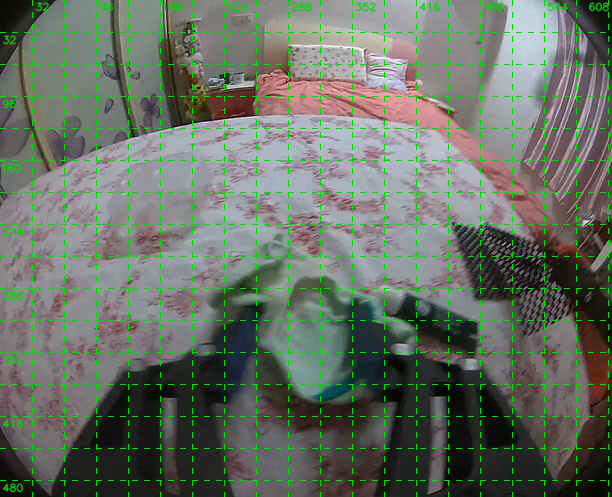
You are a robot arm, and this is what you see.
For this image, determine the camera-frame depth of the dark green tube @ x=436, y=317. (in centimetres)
12.1
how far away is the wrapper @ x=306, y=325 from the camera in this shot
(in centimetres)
11.7
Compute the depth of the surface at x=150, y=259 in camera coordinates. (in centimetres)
14.5
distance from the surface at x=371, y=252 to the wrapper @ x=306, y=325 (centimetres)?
7.5
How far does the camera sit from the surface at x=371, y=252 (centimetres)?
16.2
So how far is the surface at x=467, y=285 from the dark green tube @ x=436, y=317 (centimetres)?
5.4
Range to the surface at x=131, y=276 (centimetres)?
13.4
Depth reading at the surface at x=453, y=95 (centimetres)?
191.0
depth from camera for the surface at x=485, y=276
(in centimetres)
15.2
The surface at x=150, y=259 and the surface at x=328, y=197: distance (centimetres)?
15.2
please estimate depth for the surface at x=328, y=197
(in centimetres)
19.7
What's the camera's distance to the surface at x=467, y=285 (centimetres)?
14.8
